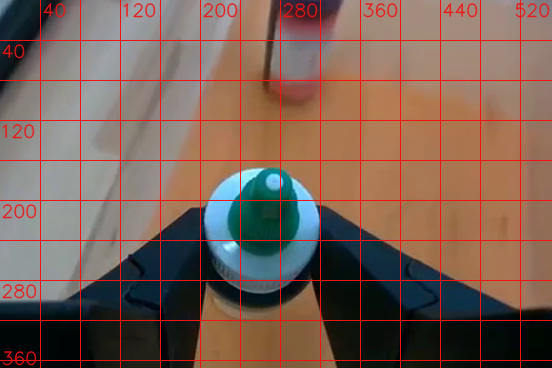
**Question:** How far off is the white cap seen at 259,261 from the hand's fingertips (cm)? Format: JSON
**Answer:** {"result_cm": 2.1}

